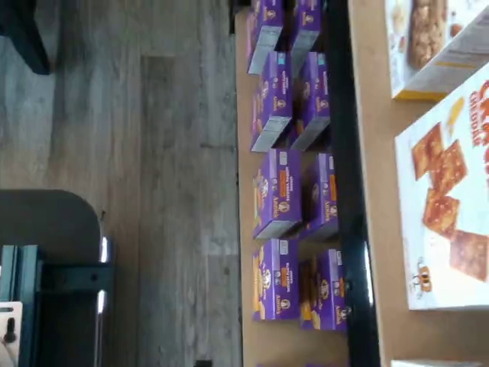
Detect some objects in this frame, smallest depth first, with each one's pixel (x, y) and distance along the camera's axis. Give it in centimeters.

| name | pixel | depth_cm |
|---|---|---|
| white cereal box | [442, 158] | 31.1 |
| white cereal box | [434, 46] | 33.5 |
| purple snack box | [275, 264] | 79.9 |
| purple snack box | [329, 313] | 80.8 |
| purple snack box | [276, 184] | 83.8 |
| purple snack box | [318, 184] | 86.2 |
| purple snack box | [274, 112] | 87.8 |
| purple snack box | [311, 87] | 90.3 |
| purple snack box | [307, 14] | 92.8 |
| purple snack box | [267, 30] | 94.0 |

